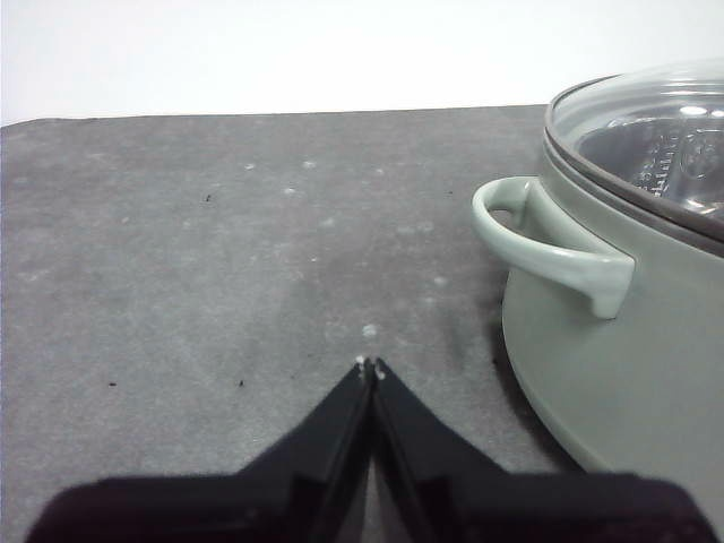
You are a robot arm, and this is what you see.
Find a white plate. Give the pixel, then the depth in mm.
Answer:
White plate not found
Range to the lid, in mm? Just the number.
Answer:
286
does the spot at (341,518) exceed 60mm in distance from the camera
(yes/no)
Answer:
Yes
